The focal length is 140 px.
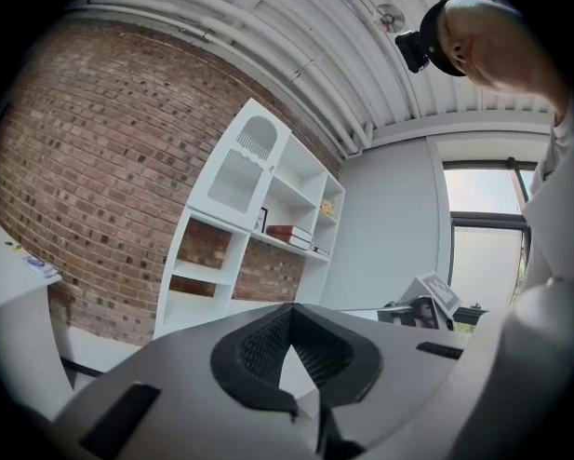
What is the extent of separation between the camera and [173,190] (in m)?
0.645

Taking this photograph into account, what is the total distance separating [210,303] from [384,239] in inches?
54.70

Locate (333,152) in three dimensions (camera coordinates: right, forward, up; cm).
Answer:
(58.3, 160.4, 98.5)

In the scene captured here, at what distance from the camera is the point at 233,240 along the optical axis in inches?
28.86

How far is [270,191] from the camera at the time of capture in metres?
0.900

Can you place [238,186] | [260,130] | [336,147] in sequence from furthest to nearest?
1. [336,147]
2. [260,130]
3. [238,186]

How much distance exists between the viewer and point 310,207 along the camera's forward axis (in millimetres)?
960

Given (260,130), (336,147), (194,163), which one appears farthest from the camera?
(336,147)

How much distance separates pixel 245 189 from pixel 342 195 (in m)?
0.885

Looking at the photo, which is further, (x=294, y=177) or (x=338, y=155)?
(x=338, y=155)

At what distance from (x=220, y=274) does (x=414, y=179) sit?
175.7 centimetres

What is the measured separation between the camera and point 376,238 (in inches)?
44.74

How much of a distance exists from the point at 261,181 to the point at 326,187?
0.702 metres

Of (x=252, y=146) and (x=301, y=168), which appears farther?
(x=301, y=168)

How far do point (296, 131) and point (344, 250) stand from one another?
124.5 cm

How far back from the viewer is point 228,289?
587 mm

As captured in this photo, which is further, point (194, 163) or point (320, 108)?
point (320, 108)

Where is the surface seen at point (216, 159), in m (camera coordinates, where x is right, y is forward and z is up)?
(-0.288, 0.507, 0.287)

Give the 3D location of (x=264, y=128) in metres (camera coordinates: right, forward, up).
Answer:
(-0.119, 0.649, 0.540)

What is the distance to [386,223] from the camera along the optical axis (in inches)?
43.98

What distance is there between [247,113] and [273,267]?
3.328ft

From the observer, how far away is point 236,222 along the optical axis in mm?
573

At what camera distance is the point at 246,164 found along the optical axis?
0.597 m
